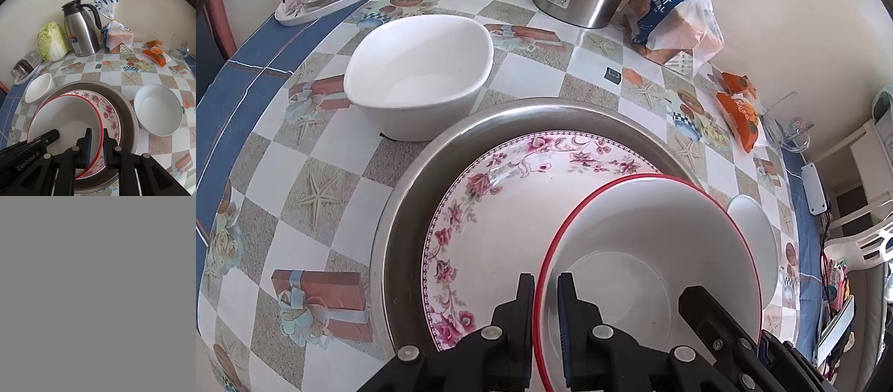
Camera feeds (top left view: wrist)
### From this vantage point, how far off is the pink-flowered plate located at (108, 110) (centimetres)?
About 17.0 cm.

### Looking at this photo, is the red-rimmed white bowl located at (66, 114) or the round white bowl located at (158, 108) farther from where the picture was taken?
The round white bowl.

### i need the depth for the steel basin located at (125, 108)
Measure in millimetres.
About 159 mm.

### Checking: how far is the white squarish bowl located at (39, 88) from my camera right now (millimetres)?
About 297 mm.

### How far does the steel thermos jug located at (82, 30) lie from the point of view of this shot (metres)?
About 0.297 m.

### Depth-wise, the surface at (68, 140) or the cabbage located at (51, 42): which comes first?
The surface at (68, 140).

